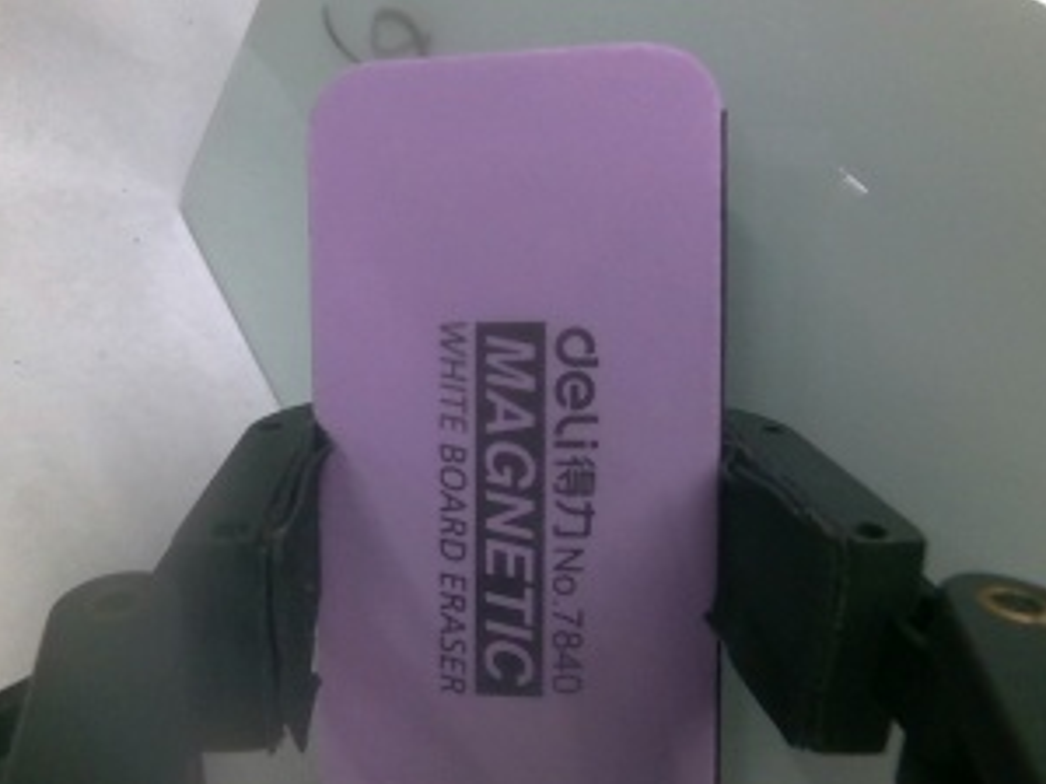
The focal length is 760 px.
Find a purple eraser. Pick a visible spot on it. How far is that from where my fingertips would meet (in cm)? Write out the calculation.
Where the fingertips would meet: pixel (503, 460), depth ≈ 11.2 cm
Purple eraser: pixel (519, 169), depth ≈ 8.1 cm
Forward = object depth - fingertip depth = 8.1 - 11.2 = -3.1 cm
Right of the fingertips ≈ -0.1 cm
Down from the fingertips ≈ -3.3 cm
Distance = √(forward² + right² + down²) = √((-3.1)² + (-0.1)² + (-3.3)²) = 4.5 cm
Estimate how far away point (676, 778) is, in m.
0.08
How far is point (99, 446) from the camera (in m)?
0.17
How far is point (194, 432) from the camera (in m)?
0.18
